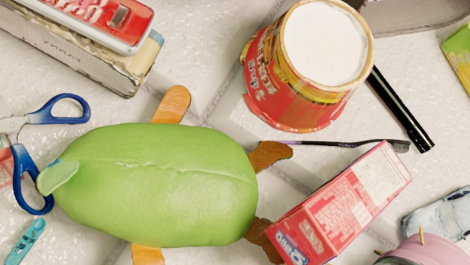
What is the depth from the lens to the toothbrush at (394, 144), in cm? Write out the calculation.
Edges: (275, 141), (408, 151)
Physical size parallel to the image plane ≈ 15.3 cm
Apparent size = √((408 − 275)² + (151 − 141)²) = 133 px
Focal length ≈ 700 px
Depth = focal length × physical size / apparent size = 700 × 15.3 / 133 = 80.5 cm
